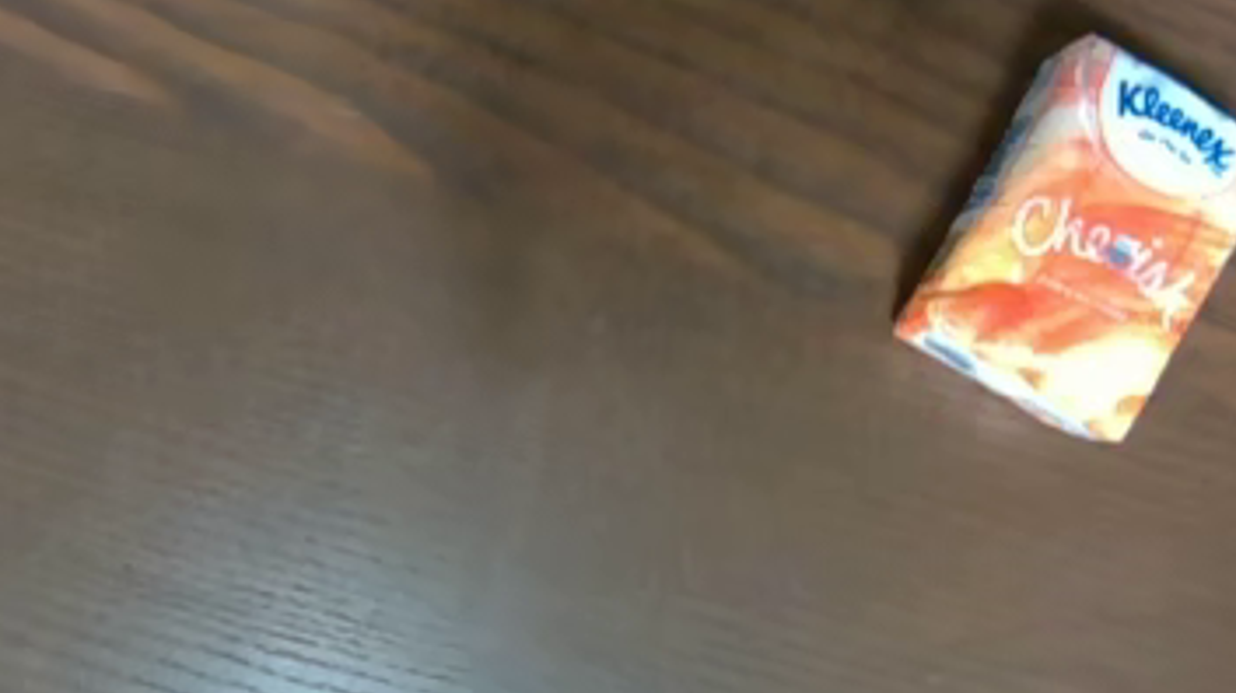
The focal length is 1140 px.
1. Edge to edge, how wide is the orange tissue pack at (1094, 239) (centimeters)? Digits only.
5.4
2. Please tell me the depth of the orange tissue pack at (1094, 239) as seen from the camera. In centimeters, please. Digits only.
24.2
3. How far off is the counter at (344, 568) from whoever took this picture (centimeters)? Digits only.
26.6
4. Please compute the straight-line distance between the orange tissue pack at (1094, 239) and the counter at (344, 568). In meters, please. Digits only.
0.181
